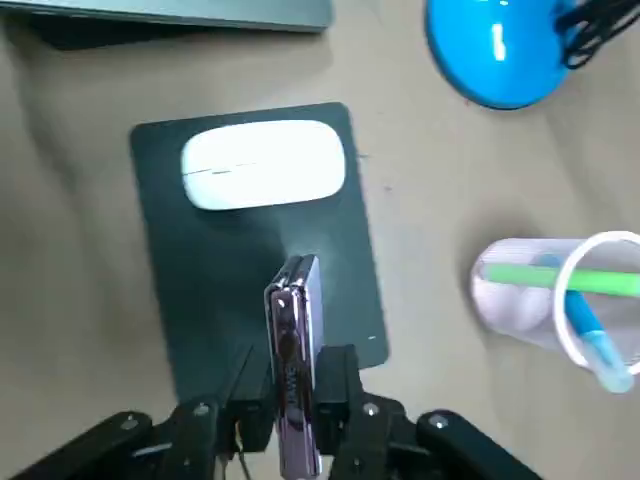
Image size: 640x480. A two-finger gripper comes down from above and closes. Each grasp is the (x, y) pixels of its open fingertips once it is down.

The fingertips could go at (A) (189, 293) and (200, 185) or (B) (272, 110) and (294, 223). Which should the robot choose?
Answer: B

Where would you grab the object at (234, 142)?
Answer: [[258, 115], [271, 222]]

